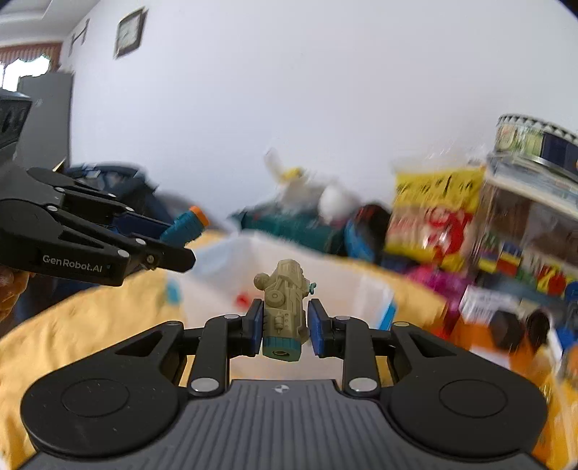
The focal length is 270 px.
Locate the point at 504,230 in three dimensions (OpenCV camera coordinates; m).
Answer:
(0.428, -0.027, 0.403)

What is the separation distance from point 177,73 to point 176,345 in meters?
1.220

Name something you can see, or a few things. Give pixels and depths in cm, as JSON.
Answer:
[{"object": "white plastic bin", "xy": [340, 292], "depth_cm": 39.3}, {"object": "knobbly khaki toy", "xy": [284, 307], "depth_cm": 13.1}]

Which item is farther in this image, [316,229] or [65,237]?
[316,229]

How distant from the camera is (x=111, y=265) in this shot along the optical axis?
0.381 feet

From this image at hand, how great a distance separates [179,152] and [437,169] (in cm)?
97.8

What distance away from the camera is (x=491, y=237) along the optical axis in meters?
0.437

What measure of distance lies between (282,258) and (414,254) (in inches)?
12.02

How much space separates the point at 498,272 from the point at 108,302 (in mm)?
737

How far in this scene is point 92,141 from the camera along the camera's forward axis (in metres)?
1.443

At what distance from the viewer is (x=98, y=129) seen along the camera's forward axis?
136.5 cm

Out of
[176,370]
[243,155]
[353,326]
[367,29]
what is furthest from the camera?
[243,155]

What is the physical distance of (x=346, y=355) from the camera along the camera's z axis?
2.82 inches

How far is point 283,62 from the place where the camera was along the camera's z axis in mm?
715

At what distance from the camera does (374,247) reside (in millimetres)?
588

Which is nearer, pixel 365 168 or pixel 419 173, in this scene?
pixel 419 173

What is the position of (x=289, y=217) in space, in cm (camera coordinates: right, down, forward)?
(0.6, -7.0, 72.5)

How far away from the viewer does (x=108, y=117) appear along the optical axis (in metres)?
1.265
